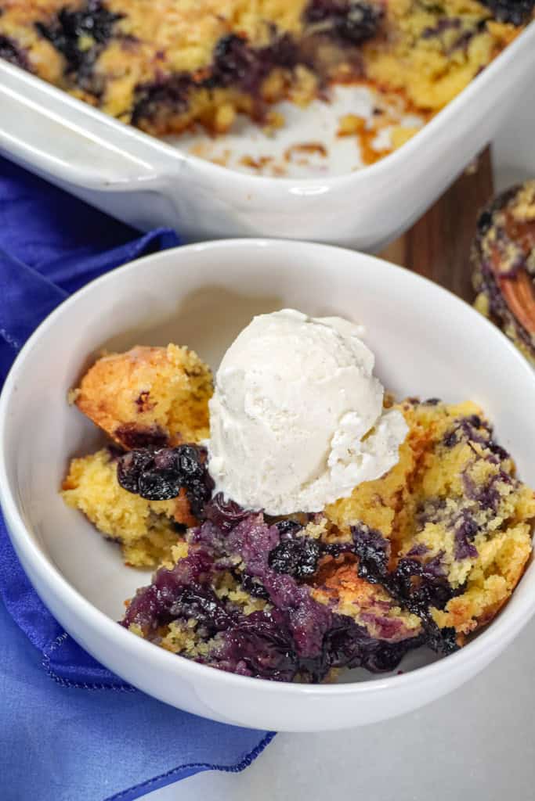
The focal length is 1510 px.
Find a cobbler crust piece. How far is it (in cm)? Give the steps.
Pixel: (148, 396)
Edges: (73, 394), (207, 397)
Size in pixels = √((207 − 73)² + (397 − 394)²) = 134 px
Physical size ≈ 3.8 cm
Depth = focal length × physical size / size in pixels = 1510 × 3.8 / 134 = 42.8 cm
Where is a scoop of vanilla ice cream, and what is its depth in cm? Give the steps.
Pixel: (299, 414)
Edges: (280, 512), (316, 319)
Size in pixels = √((316 − 280)² + (512 − 319)²) = 196 px
Physical size ≈ 5.3 cm
Depth = focal length × physical size / size in pixels = 1510 × 5.3 / 196 = 40.8 cm
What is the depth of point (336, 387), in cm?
40.3
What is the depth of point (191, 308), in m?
0.462
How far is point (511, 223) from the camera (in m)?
0.497
